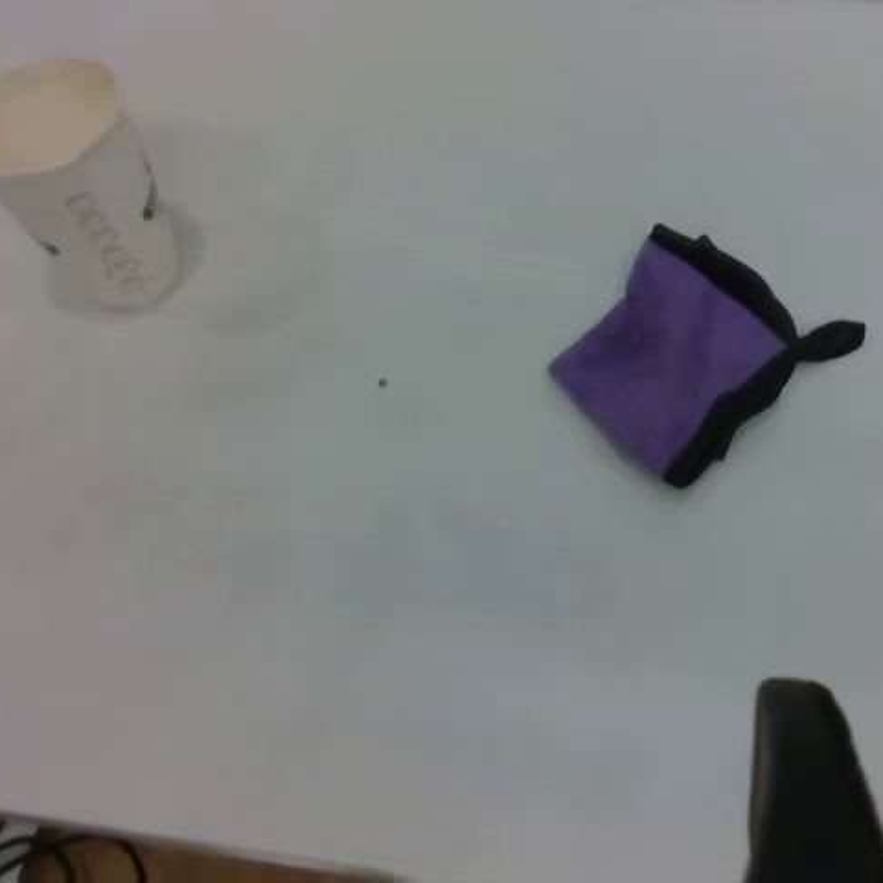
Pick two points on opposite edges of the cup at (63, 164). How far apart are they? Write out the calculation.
Real size ≈ 13.2 cm
Edge pixels: (24, 67), (120, 307)
Size in the image = √((120 − 24)² + (307 − 67)²) = 258 px
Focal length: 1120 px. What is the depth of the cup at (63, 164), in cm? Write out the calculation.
Distance = focal length × real size / size in the image = 1120 × 13.2 / 258 = 57.3 cm
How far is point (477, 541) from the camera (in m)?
0.539
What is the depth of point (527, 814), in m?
0.469
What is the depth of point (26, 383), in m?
0.612
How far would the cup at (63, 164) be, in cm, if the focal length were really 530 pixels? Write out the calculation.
Distance = focal length × real size / size in the image = 530 × 13.2 / 258 = 27.1 cm
